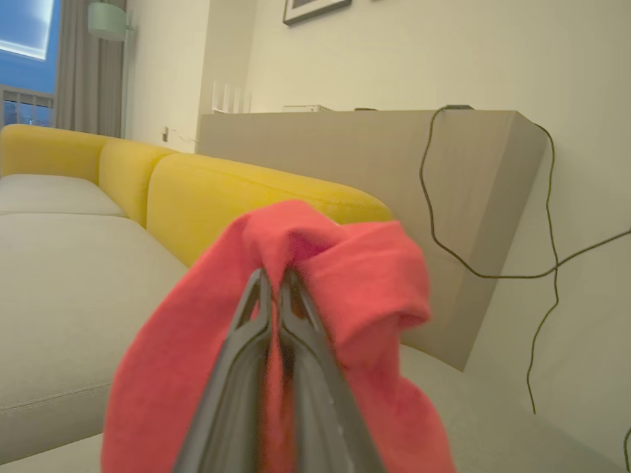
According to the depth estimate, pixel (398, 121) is 32.6 inches from the camera.
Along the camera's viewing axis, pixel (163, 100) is 73.9 inches out.
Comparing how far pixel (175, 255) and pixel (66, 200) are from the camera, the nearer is pixel (175, 255).
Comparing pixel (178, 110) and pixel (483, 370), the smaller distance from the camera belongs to pixel (483, 370).
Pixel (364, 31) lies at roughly 45.8 inches from the camera.
